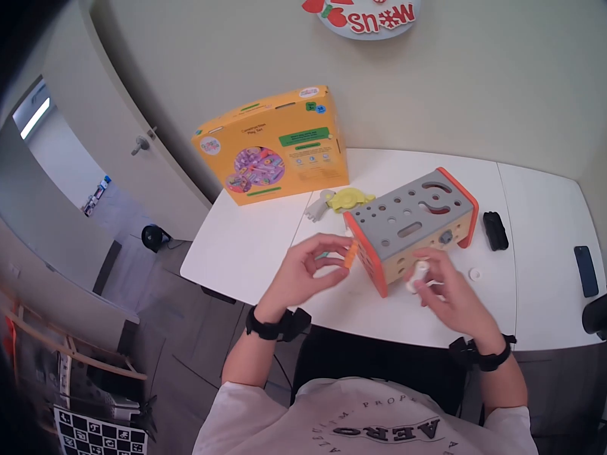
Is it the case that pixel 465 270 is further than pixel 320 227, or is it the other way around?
pixel 320 227

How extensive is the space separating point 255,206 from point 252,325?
49.3 centimetres

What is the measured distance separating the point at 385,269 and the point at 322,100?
392 millimetres

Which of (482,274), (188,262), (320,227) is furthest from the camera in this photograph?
(188,262)

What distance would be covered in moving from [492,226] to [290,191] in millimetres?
611

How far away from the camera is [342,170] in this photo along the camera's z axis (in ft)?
2.137

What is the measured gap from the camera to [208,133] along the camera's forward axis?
0.566 meters

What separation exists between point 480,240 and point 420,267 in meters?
0.327

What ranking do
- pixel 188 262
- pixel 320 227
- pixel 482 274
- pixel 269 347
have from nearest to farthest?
1. pixel 269 347
2. pixel 482 274
3. pixel 320 227
4. pixel 188 262

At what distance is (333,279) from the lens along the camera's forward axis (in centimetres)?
32.0

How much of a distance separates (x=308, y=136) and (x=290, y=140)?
4.8cm

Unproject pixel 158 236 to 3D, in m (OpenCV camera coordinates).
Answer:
(-1.413, 0.077, 1.953)

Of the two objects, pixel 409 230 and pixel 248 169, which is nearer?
pixel 409 230

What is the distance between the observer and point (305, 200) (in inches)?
28.96

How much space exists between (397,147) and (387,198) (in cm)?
36.4

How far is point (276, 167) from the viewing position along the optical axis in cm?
66.4

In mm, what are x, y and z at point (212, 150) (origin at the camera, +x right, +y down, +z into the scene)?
(-267, -218, 611)

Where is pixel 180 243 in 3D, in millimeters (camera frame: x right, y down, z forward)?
(-1188, 147, 2012)

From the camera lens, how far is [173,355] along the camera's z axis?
1.310 meters

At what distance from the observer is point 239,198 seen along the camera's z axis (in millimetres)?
779

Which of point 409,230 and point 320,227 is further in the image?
point 320,227

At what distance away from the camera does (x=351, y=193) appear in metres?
0.629

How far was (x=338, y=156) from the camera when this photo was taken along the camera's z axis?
0.607 m
